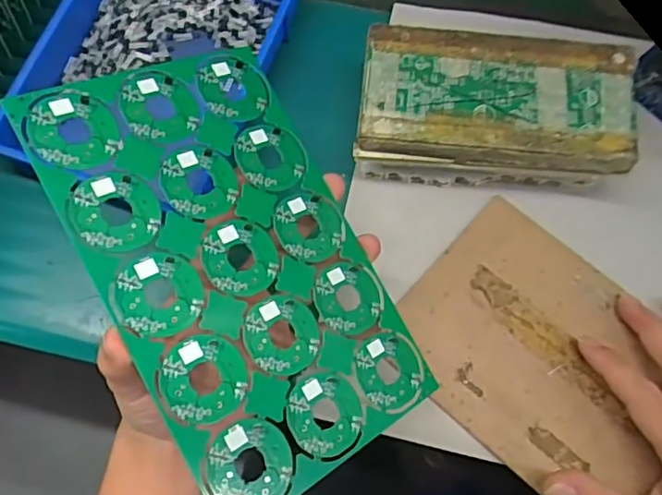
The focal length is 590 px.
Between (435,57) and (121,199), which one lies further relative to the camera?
(435,57)

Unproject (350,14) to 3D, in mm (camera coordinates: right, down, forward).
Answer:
(15, -180, 454)

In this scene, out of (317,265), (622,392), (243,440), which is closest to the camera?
(243,440)

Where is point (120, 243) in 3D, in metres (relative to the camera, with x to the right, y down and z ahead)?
(-0.095, -0.002, 0.266)

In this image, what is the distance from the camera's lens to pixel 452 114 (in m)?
0.355

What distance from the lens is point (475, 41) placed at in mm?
371

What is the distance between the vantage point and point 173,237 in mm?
277

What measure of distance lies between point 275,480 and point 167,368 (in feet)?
0.227

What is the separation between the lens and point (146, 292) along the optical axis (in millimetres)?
264

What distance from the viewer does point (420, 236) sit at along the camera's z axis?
393 mm

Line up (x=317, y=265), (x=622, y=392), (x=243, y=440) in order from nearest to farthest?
(x=243, y=440), (x=317, y=265), (x=622, y=392)

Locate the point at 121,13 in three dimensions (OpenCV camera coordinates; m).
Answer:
(-0.156, -0.174, 0.437)

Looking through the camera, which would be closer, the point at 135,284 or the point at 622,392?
the point at 135,284

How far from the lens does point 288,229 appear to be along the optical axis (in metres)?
0.307

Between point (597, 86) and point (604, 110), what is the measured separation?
16mm

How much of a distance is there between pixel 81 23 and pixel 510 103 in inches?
12.11

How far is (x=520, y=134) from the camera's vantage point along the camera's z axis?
351mm

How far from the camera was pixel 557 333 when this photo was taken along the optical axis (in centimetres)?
36.7

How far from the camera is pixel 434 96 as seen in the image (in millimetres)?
359

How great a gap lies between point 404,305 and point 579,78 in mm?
177

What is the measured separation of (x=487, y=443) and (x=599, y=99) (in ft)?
0.716

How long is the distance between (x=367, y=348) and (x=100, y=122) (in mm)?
173

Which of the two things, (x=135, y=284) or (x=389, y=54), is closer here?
(x=135, y=284)
